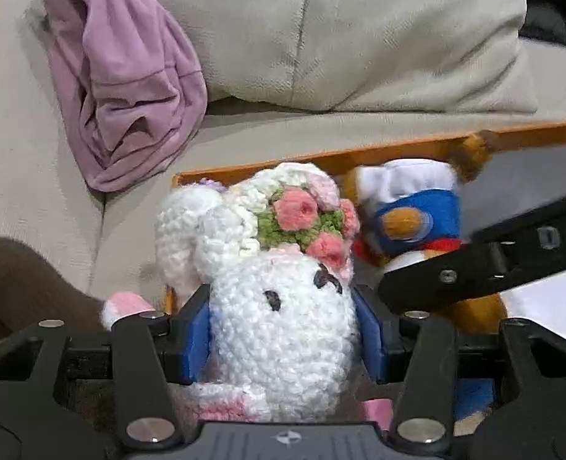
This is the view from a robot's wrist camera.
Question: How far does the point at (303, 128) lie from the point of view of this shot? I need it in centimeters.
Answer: I'd say 36.3 centimeters.

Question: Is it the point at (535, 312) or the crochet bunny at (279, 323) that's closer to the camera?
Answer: The crochet bunny at (279, 323) is in front.

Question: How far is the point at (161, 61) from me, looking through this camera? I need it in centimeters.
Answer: Estimated at 31.6 centimeters.

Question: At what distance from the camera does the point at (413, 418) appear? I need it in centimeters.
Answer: Estimated at 6.6 centimeters.

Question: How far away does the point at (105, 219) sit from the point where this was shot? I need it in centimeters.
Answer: Roughly 34.3 centimeters.

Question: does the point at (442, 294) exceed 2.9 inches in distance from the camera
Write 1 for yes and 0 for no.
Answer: 1

